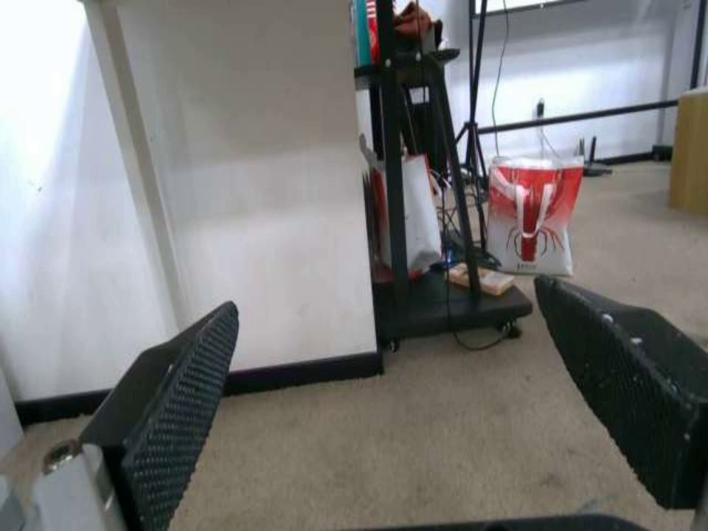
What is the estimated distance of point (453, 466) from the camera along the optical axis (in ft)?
2.20

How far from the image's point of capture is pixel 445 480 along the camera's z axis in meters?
0.65

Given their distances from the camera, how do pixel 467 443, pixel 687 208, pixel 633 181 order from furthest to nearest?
pixel 633 181 → pixel 687 208 → pixel 467 443

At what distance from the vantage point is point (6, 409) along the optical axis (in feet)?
2.83

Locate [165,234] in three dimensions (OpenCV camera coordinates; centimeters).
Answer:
(-40.8, -6.4, 76.2)

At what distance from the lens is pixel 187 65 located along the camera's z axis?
0.75m

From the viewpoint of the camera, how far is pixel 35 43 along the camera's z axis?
0.73 metres

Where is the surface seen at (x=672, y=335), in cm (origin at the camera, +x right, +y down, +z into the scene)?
(7.3, 1.1, 8.3)

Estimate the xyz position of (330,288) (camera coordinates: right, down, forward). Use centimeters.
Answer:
(-6.2, 2.8, 87.7)

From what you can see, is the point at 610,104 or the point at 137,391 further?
the point at 610,104

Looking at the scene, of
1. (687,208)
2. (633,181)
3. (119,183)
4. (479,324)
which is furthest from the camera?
(633,181)

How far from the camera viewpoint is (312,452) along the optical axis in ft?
2.45

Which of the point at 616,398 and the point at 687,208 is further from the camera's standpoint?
the point at 687,208

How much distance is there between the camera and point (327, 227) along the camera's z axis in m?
0.84

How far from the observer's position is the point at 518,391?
0.82 metres

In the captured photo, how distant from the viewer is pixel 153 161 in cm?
79.3

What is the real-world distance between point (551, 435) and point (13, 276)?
4.082 ft

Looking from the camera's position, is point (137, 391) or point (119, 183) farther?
point (119, 183)

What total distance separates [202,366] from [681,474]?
0.11 metres

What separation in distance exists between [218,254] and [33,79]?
0.47 m

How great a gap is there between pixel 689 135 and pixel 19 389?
8.764 ft

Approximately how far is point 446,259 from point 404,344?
288 mm

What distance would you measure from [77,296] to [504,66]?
2.89m
